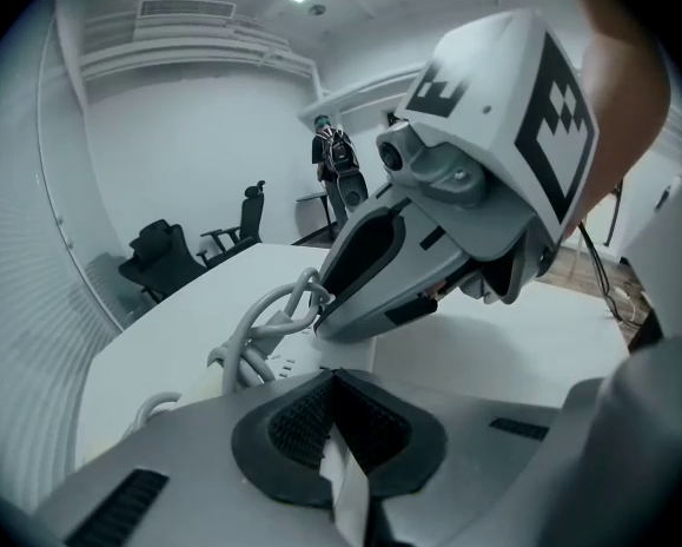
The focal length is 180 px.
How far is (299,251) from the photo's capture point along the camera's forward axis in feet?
1.330

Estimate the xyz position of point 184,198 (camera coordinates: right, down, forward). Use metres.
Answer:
(-1.641, -0.823, 1.419)

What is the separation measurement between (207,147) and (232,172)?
0.416m

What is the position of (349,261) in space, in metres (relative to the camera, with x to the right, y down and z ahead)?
(0.006, -0.009, 0.135)

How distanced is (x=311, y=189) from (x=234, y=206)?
1.338 metres

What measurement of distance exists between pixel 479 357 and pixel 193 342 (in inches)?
14.06

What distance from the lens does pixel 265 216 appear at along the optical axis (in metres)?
2.261

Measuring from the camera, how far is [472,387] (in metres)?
0.121

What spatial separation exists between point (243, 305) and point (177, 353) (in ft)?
0.407

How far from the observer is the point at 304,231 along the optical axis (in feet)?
9.329

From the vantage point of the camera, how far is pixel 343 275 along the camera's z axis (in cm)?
13.7

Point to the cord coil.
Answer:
(262, 324)

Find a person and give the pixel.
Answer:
(333,155)

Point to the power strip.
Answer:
(273, 363)

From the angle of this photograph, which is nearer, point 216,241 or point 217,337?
point 217,337

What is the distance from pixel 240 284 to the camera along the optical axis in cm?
32.2

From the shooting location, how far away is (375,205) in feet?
0.419

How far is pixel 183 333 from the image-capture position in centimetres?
21.7

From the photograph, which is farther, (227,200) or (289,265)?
(227,200)

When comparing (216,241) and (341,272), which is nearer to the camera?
(341,272)
